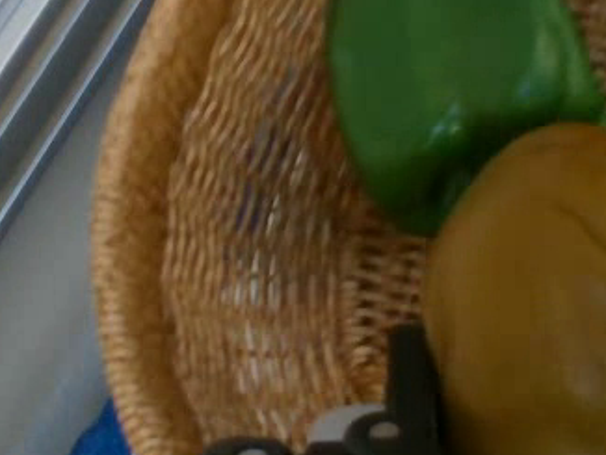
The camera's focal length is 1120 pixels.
- Identify whichever of the brown potato @ <605, 335> and the wicker basket @ <212, 279> lies farther from the camera. Tell me briefly.
- The wicker basket.
- Quick one: depth of the green pepper @ <448, 73>? Tell me briefly.
- The camera is 27.3 cm from the green pepper @ <448, 73>.
- Determine the distance from the green pepper @ <448, 73> to the wicker basket @ <212, 279>. Tell me briefly.
- Around 8.4 cm.
- How far off is the point at <289, 305> from whoever took this picture? Tell me briefly.
- Roughly 31.5 cm from the viewpoint.
- Estimate depth: the point at <207, 337>. Tell me briefly.
- Maybe 29.5 cm.
- From the camera, how far is the point at <521, 314>? Tell me briefly.
- Estimated at 15.2 cm.
- What is the distance between the brown potato @ <605, 335> and the point at <521, 314>, measured point to point? Tell me briefly.
- Close to 1.2 cm.
